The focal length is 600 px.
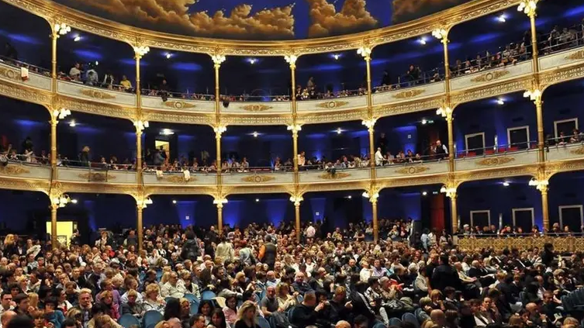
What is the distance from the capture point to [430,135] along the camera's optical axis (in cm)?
3339

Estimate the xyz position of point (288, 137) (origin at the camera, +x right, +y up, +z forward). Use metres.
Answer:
(-0.19, 1.64, 37.37)

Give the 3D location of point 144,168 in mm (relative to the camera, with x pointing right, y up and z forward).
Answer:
(-7500, -237, 30445)

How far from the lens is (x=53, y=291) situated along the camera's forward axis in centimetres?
1056

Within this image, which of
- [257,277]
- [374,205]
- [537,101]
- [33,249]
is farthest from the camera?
[374,205]

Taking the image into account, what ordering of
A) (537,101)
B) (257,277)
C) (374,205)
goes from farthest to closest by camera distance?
(374,205) > (537,101) > (257,277)

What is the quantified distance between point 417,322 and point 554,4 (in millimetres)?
22559

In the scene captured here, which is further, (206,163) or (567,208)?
(206,163)

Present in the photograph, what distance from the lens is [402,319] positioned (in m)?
9.97

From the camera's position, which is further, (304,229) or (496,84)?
(304,229)

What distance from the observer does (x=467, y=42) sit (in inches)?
1262

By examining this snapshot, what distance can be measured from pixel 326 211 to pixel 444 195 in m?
7.47

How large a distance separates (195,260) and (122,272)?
4.50 meters

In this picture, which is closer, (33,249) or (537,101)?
(33,249)

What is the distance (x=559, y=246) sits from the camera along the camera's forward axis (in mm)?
24256

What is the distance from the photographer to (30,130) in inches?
1140

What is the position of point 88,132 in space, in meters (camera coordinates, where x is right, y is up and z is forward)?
(-10.92, 1.67, 32.07)

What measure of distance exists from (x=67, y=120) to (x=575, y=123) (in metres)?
24.3

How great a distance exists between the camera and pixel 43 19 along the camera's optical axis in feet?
87.7

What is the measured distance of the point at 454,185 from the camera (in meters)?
29.1

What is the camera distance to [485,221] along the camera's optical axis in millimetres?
31305

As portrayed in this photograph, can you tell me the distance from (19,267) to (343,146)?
2379cm

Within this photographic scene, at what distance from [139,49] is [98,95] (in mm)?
3474
